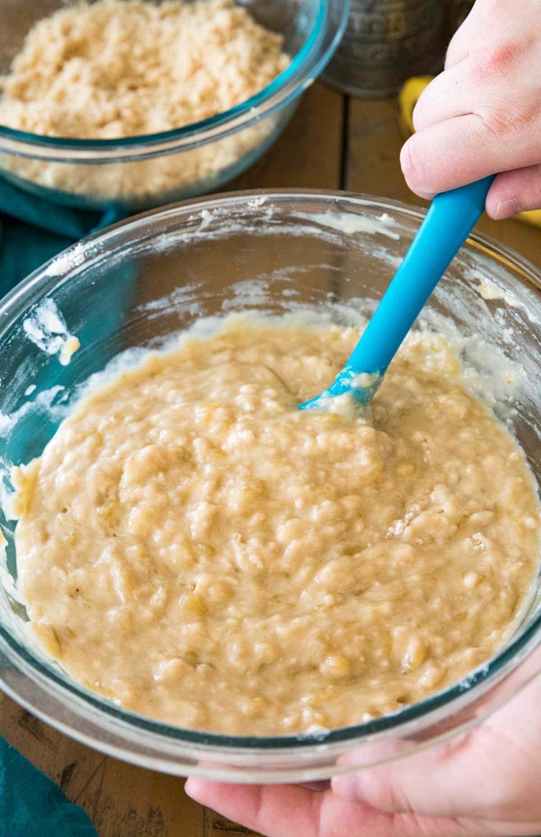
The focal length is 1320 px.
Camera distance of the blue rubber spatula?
I'd say 58.0 centimeters.
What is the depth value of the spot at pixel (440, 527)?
Estimated at 57.0 centimeters.
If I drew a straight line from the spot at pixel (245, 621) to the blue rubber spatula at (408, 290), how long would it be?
Roughly 16.0 centimeters.
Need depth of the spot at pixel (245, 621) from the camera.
The depth is 54.5 centimeters.
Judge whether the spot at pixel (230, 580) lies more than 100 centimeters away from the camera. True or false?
False.
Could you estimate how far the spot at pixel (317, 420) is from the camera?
Somewhere near 59.9 centimeters.
